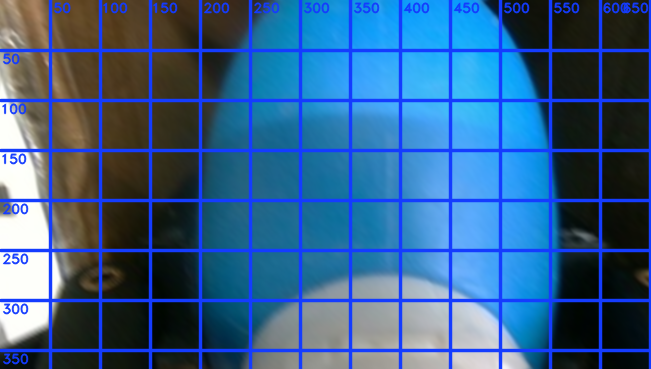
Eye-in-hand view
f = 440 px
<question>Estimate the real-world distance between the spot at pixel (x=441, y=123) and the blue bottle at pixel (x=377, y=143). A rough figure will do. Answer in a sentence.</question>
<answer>The Euclidean distance from the spot at pixel (x=441, y=123) to the blue bottle at pixel (x=377, y=143) measures 1 centimeter.</answer>
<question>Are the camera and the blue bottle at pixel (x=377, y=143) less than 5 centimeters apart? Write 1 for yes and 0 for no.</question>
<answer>0</answer>
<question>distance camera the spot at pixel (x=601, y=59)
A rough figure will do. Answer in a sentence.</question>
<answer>The estimated depth of the spot at pixel (x=601, y=59) from the camera is 9 centimeters.</answer>
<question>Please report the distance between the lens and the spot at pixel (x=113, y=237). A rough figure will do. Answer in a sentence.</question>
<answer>The spot at pixel (x=113, y=237) sits 7 centimeters from the camera.</answer>
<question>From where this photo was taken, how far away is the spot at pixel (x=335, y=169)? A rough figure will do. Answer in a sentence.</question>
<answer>The image puts the spot at pixel (x=335, y=169) at a depth of 7 centimeters.</answer>
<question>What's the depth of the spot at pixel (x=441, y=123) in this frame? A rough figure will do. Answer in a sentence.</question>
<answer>The distance between the lens and the spot at pixel (x=441, y=123) is 7 centimeters.</answer>
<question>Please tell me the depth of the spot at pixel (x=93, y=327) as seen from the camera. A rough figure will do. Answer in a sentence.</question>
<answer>The spot at pixel (x=93, y=327) has a depth from the camera of 6 centimeters.</answer>
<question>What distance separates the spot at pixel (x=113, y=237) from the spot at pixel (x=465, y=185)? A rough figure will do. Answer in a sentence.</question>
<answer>Taking depth into account, the spot at pixel (x=113, y=237) and the spot at pixel (x=465, y=185) are 6 centimeters apart.</answer>
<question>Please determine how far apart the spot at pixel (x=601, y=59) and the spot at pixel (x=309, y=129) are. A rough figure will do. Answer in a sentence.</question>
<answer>The spot at pixel (x=601, y=59) and the spot at pixel (x=309, y=129) sit about 6 centimeters from each other.</answer>
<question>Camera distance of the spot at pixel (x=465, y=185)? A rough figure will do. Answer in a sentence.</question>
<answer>The spot at pixel (x=465, y=185) has a depth from the camera of 7 centimeters.</answer>
